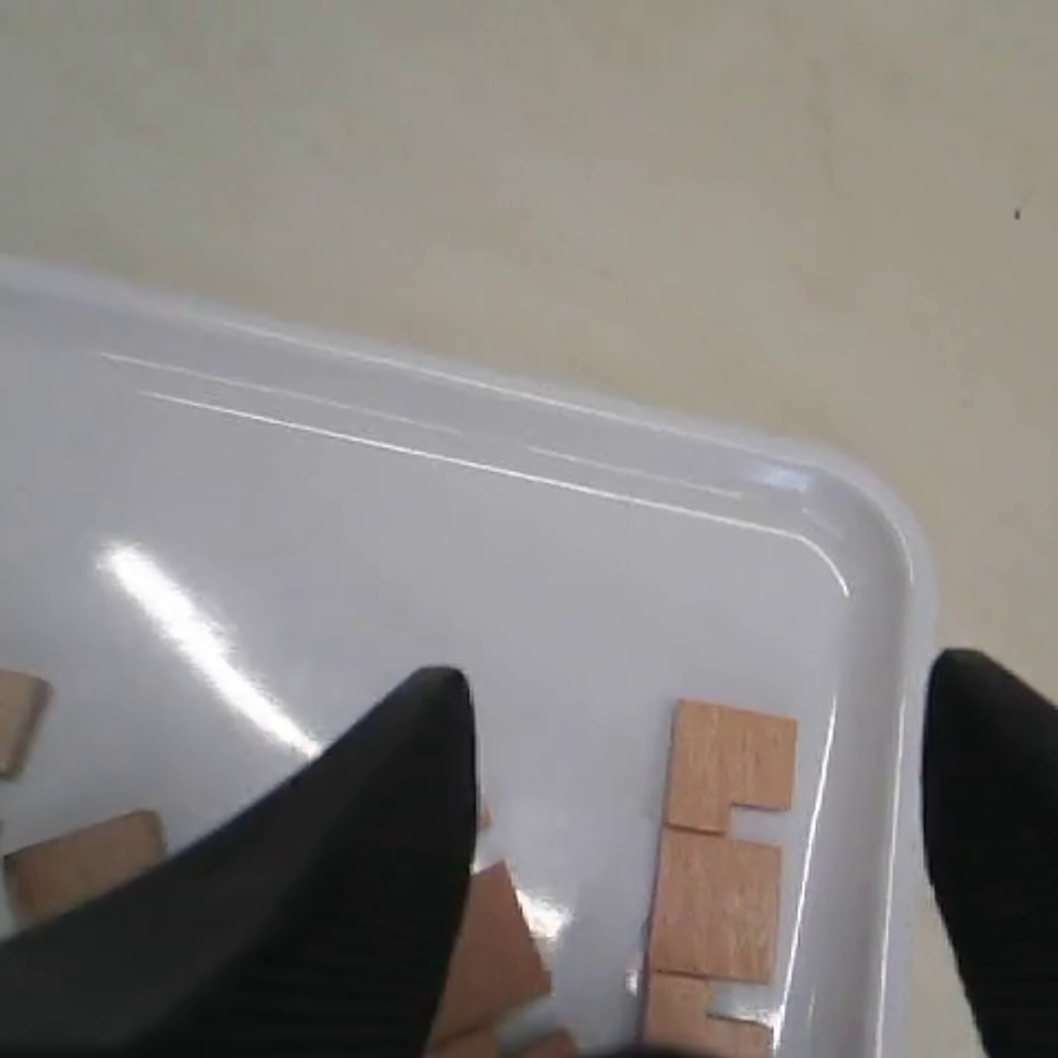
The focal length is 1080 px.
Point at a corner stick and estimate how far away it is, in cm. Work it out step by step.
Pixel: (717, 871)
Opposite edges: (653, 900), (779, 917)
Apparent size = √((779 − 653)² + (917 − 900)²) = 127 px
Actual size ≈ 2.6 cm
Depth = focal length × actual size ÷ apparent size = 1080 × 2.6 ÷ 127 = 22.1 cm
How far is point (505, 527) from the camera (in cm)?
23.7
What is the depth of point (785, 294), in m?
0.268
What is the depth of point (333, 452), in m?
0.235
